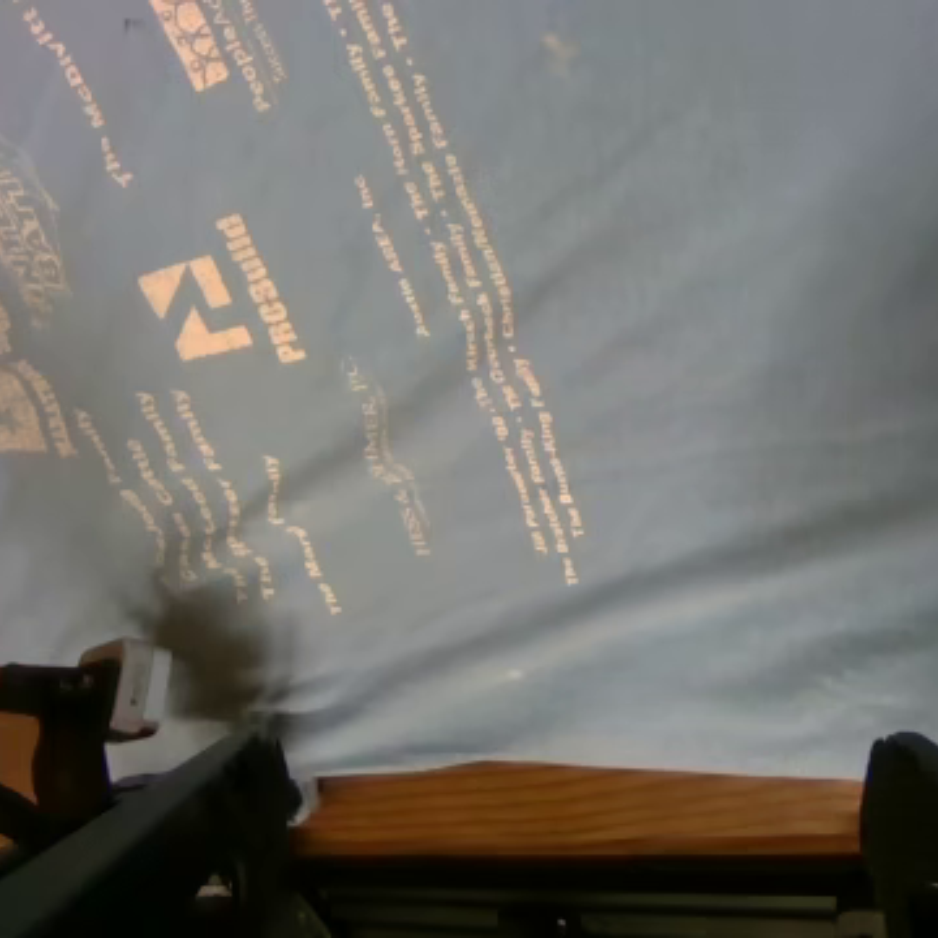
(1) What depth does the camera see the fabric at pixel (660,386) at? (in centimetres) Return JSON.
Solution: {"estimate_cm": 26.6}
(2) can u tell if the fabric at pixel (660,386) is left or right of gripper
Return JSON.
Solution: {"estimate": "right"}
